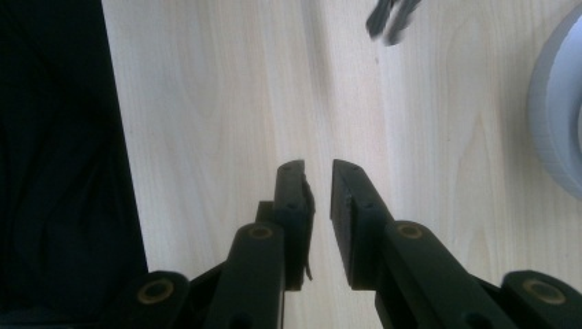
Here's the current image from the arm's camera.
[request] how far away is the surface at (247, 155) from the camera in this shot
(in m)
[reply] Approximately 0.213 m.
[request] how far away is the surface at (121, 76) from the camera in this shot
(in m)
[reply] Approximately 0.203 m.
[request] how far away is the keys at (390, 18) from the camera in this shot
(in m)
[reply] Approximately 0.203 m.
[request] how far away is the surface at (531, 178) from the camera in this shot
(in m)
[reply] Approximately 0.219 m.
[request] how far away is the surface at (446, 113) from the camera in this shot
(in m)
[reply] Approximately 0.211 m.
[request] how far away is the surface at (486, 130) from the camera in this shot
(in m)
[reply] Approximately 0.213 m.
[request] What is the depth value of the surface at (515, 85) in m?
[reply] Approximately 0.210 m.
